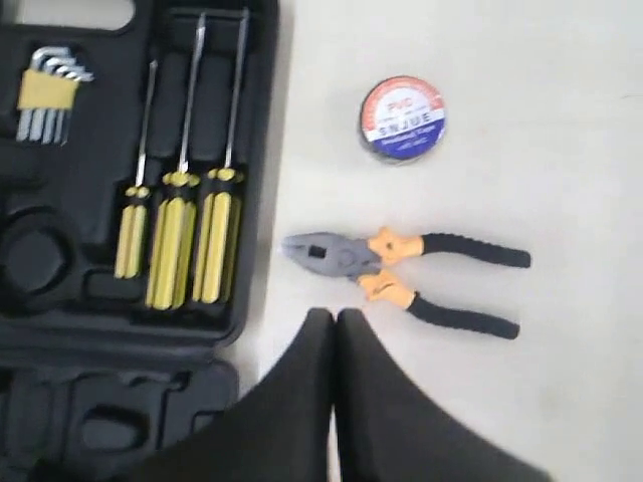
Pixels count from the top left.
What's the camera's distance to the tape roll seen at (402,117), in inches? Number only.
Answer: 12
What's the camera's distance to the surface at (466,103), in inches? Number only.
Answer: 13
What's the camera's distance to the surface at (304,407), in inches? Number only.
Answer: 3
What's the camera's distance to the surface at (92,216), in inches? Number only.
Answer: 12
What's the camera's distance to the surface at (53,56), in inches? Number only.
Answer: 12
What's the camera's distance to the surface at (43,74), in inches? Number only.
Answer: 12
